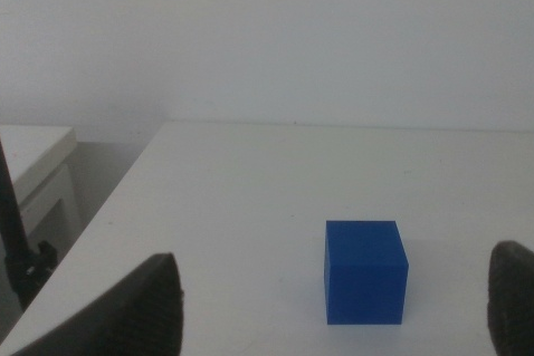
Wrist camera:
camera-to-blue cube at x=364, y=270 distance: 0.320 m
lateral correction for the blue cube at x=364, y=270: right
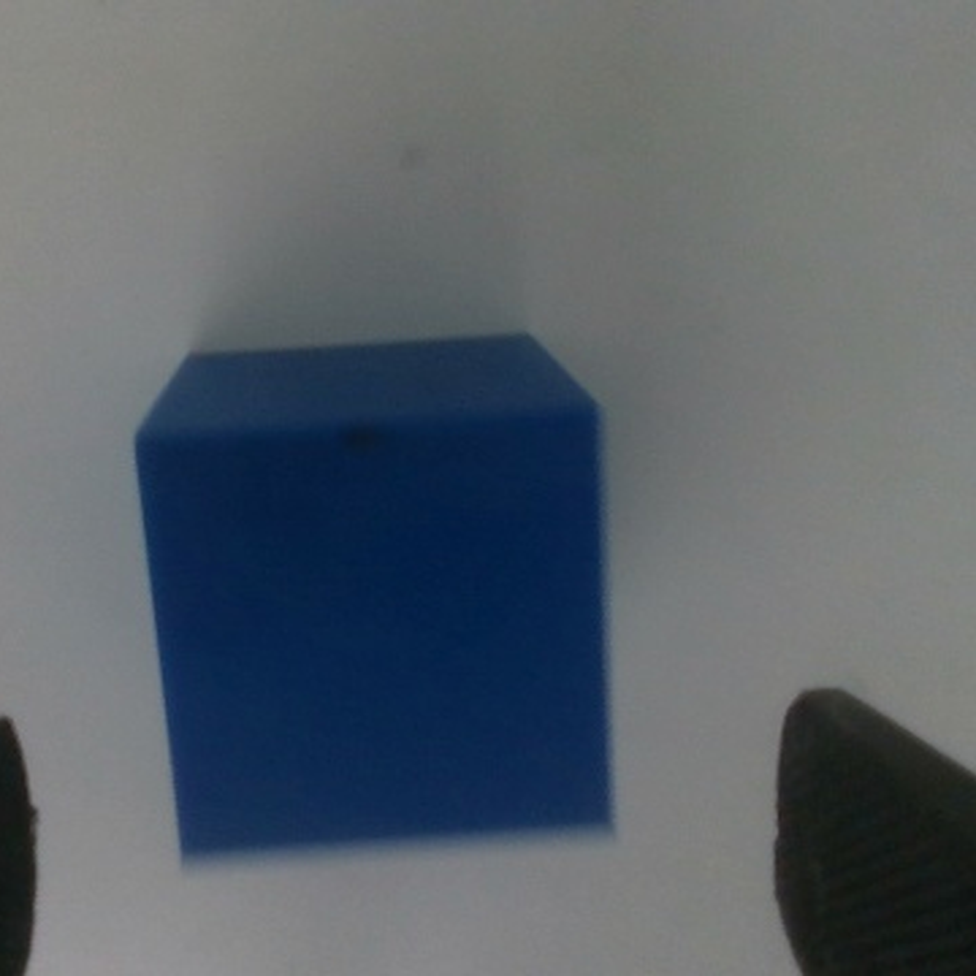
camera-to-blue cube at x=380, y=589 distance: 0.134 m
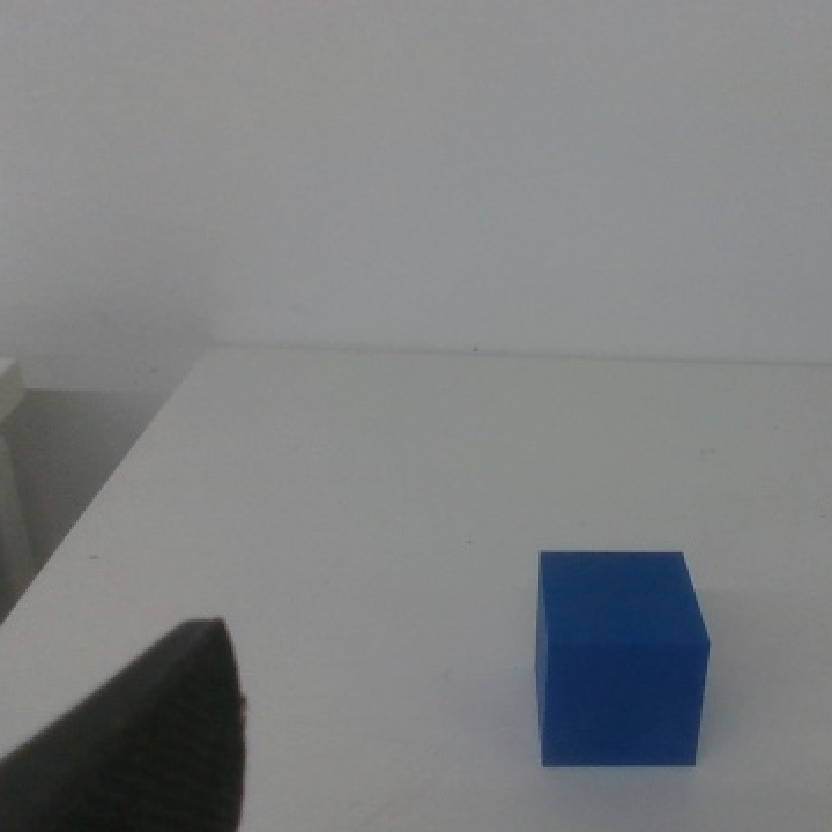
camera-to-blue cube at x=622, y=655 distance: 0.319 m
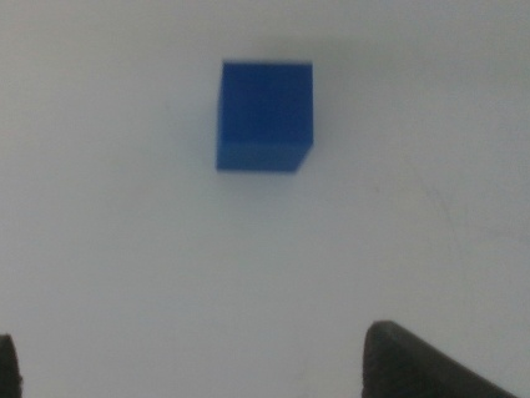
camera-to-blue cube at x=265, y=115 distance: 0.300 m
